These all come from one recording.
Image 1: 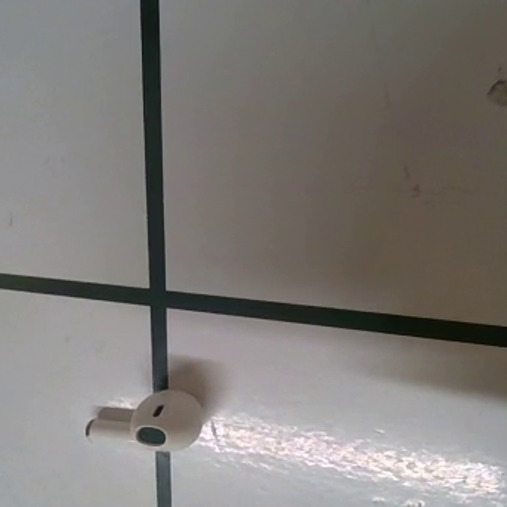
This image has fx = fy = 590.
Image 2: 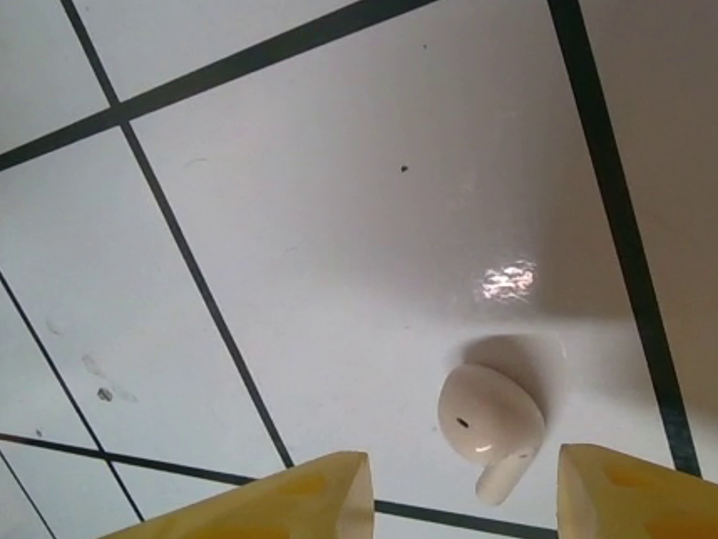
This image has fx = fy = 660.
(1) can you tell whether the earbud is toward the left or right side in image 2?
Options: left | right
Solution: right
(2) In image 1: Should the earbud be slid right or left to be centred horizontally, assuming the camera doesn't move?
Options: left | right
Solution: right
